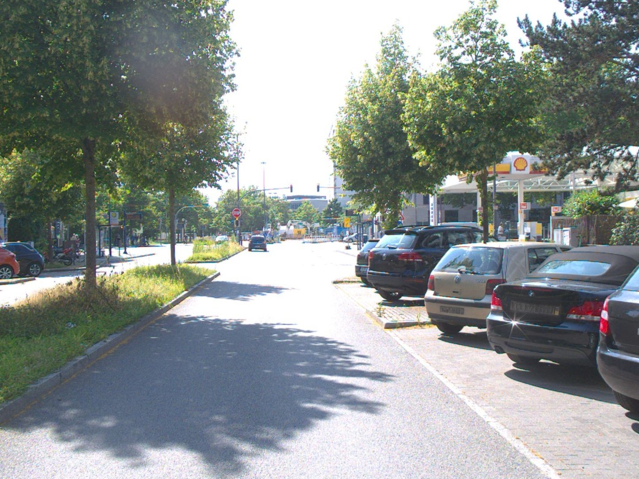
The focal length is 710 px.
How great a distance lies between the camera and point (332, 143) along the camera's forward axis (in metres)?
25.1

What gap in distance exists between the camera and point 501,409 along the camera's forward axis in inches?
257

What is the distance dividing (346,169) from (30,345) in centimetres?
1806

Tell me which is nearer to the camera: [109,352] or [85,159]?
[109,352]

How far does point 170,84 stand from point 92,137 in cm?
166

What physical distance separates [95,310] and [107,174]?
346 centimetres

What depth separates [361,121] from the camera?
24.9 metres

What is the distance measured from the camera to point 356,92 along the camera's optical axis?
24.9 metres

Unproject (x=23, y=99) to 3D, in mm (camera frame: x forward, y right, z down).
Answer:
(12152, -5126, -2320)

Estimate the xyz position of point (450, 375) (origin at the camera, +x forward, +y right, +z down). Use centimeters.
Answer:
(802, 147, 144)

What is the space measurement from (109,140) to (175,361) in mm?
5478

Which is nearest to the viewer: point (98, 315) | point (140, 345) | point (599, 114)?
point (140, 345)

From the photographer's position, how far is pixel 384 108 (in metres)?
24.0

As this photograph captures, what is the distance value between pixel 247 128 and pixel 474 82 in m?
12.3

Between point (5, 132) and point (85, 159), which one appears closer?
point (5, 132)

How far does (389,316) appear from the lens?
496 inches

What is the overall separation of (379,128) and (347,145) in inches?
67.5

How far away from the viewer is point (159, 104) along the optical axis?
45.4 ft

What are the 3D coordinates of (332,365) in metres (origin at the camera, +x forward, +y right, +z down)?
(8.60, 0.15, 1.45)

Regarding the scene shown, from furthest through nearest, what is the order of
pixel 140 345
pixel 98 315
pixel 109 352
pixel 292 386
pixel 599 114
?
pixel 599 114 → pixel 98 315 → pixel 140 345 → pixel 109 352 → pixel 292 386

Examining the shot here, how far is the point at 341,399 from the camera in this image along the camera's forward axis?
6.91 metres

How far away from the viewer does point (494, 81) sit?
1419 cm

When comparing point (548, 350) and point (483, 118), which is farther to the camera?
point (483, 118)
